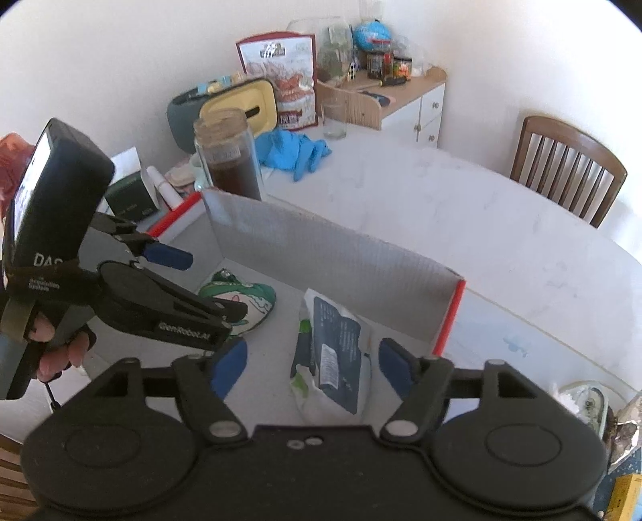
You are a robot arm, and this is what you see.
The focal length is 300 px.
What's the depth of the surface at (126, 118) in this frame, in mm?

463 mm

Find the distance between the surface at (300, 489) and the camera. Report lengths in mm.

41 mm

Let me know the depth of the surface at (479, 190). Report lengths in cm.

44.4 cm

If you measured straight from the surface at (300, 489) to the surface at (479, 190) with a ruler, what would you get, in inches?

20.6 in

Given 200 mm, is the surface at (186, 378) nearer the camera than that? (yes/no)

Yes

